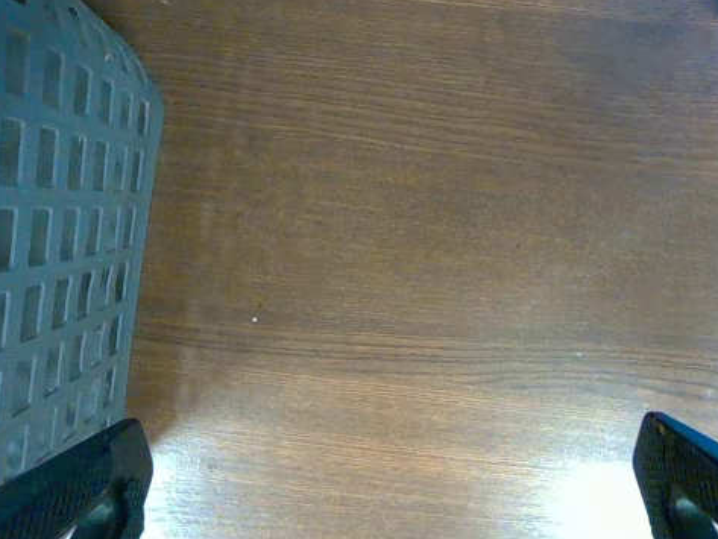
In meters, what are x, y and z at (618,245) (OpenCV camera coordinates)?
(0.191, -0.018, 0.348)

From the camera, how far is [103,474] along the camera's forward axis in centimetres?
8.4

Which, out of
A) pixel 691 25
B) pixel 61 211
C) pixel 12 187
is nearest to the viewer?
pixel 12 187

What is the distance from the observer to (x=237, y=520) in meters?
0.399

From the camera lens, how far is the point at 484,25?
0.342 metres

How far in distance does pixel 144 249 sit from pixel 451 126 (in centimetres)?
24.6

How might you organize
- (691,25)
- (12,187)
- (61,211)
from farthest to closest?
(691,25) → (61,211) → (12,187)

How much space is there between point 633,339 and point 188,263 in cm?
33.9

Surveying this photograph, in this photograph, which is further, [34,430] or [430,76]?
[430,76]

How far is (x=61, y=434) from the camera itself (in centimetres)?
30.6

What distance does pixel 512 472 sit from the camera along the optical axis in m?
0.373

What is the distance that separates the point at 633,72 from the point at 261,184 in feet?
0.919

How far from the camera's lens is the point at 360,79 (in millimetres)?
355

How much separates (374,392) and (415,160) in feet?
0.581

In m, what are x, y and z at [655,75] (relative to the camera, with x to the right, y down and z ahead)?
(0.211, -0.139, 0.334)

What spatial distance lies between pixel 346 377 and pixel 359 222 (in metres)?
0.118

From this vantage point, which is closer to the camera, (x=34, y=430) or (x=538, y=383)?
(x=34, y=430)

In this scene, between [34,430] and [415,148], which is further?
[415,148]

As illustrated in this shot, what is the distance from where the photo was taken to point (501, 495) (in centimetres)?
37.5

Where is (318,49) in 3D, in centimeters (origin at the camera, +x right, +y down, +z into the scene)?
(-2.9, -15.8, 35.6)

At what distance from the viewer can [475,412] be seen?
1.216 feet

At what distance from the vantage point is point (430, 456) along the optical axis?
0.378 meters

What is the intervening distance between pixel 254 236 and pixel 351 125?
0.109m
